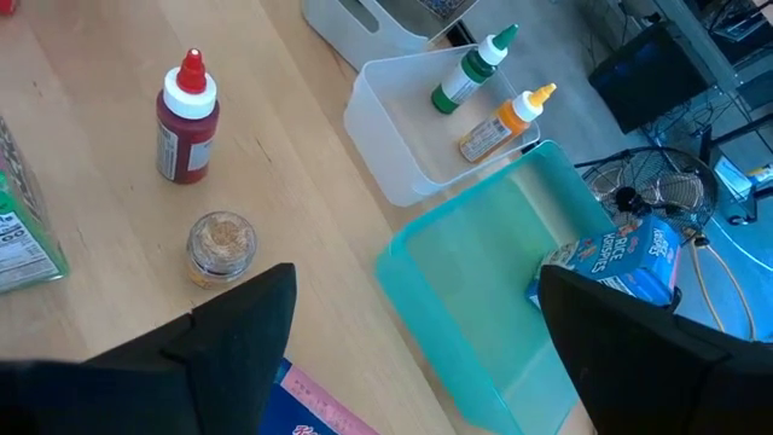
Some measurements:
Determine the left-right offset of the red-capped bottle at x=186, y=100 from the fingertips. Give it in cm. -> 12.1 left
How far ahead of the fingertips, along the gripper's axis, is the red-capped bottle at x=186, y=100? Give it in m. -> 0.130
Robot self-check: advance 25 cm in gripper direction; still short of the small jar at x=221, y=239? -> no
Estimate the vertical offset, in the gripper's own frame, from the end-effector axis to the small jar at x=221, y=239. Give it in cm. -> 4.0 down
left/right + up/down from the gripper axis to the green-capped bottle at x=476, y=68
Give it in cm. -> 8.3 right and 5.5 up
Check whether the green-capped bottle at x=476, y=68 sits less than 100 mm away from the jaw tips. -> no
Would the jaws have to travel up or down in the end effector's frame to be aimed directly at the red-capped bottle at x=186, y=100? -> up
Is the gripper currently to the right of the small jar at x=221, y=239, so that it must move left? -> yes
